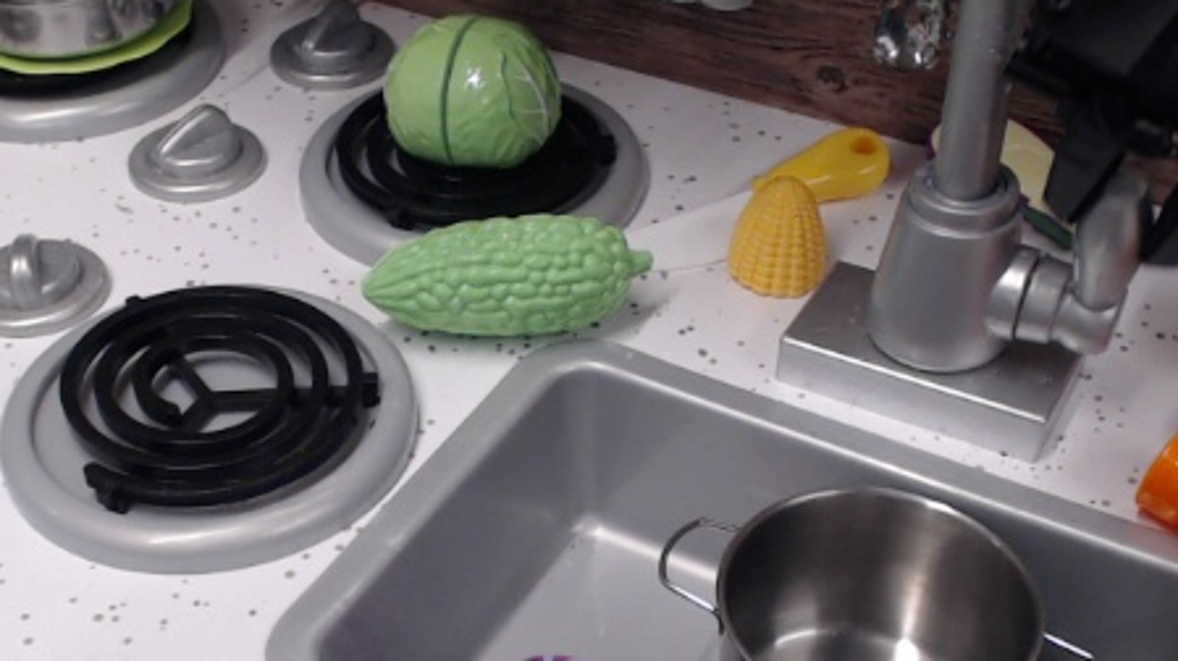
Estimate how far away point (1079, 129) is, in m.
0.423
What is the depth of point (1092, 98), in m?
0.419
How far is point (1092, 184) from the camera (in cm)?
43.9
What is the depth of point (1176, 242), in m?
0.445
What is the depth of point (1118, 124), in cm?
41.8
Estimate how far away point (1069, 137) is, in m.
0.429
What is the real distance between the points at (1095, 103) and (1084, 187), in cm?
2.9
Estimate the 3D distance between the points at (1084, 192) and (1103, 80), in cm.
3.6
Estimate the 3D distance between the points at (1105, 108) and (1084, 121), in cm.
0.6
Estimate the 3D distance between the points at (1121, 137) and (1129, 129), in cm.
0.4
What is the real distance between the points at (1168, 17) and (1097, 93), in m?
0.025
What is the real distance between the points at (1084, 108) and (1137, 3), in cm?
2.8
